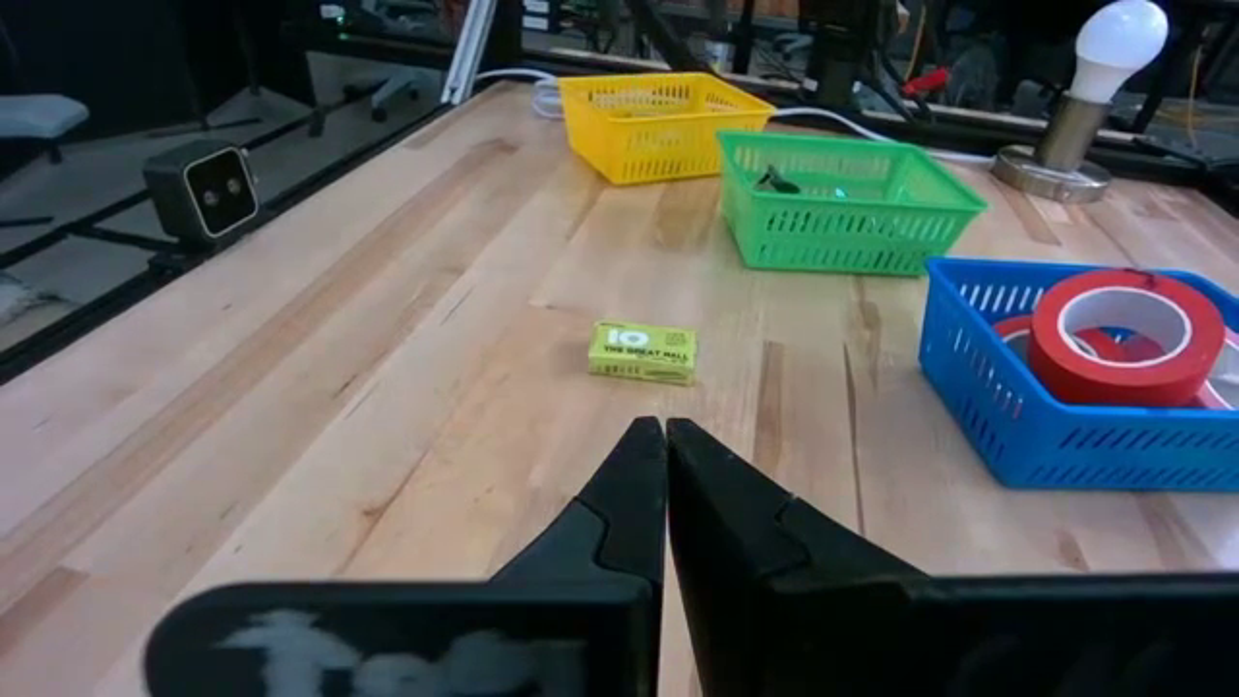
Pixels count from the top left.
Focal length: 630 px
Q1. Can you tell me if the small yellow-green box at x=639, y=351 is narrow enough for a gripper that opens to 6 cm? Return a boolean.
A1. True

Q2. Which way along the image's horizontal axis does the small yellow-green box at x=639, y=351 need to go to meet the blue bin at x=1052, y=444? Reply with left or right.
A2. Right

